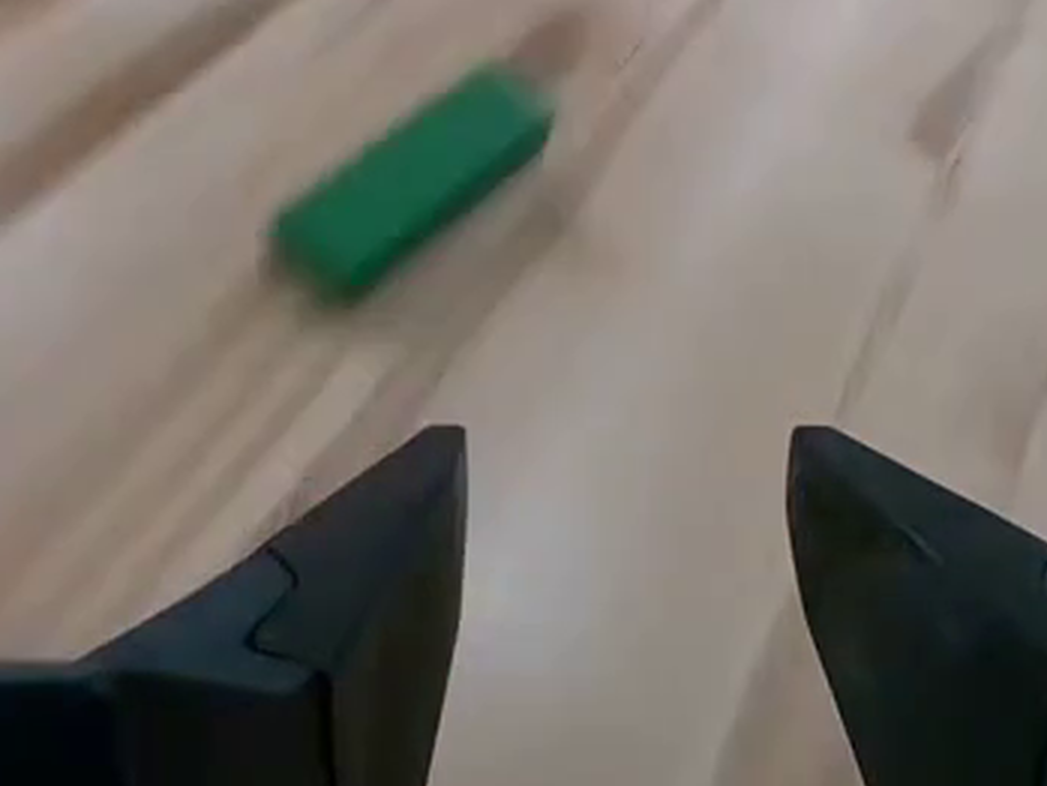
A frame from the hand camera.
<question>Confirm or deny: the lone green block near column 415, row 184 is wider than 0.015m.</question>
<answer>yep</answer>
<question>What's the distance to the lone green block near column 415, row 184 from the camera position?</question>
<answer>223mm</answer>
